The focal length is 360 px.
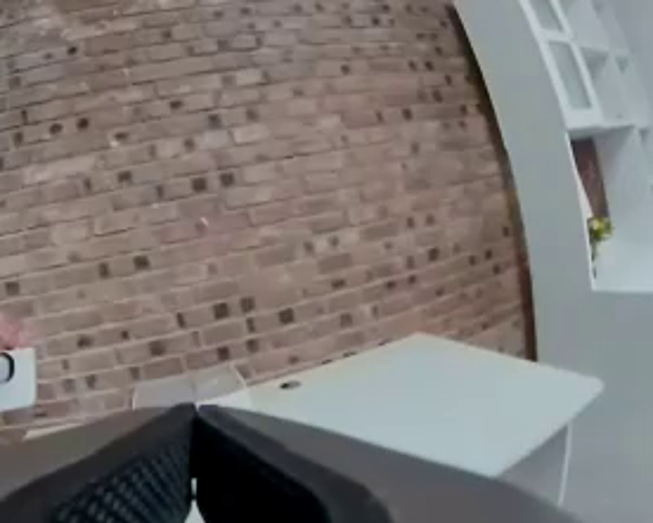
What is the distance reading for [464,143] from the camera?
1299mm

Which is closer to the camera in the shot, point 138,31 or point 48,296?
point 48,296

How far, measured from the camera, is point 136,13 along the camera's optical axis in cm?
79.9

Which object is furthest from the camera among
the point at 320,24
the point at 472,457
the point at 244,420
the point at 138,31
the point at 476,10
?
the point at 476,10

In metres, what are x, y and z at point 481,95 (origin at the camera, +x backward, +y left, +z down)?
(-1.352, -0.638, -0.624)

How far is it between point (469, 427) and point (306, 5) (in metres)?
1.238

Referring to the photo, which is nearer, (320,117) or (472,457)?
(472,457)

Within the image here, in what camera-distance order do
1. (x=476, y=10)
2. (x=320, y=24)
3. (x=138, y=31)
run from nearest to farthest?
(x=138, y=31), (x=320, y=24), (x=476, y=10)

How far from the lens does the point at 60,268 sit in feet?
2.422

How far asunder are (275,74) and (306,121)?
173mm

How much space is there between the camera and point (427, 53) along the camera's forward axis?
124.1 cm

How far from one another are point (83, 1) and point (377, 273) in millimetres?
1238

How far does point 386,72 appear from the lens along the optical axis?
1.159 meters

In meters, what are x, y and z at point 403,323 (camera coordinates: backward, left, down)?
(-1.177, -0.246, 0.194)

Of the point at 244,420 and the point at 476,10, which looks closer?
the point at 244,420

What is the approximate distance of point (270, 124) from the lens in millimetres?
981

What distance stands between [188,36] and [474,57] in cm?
112.5

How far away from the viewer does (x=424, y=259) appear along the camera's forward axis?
3.971 feet

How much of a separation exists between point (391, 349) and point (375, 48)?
97.9 cm

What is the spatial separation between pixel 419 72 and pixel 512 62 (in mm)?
326

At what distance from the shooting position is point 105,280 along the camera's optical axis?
2.598ft

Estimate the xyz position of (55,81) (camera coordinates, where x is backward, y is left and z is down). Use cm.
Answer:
(-70.8, 71.6, -50.3)

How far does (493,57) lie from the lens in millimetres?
1204
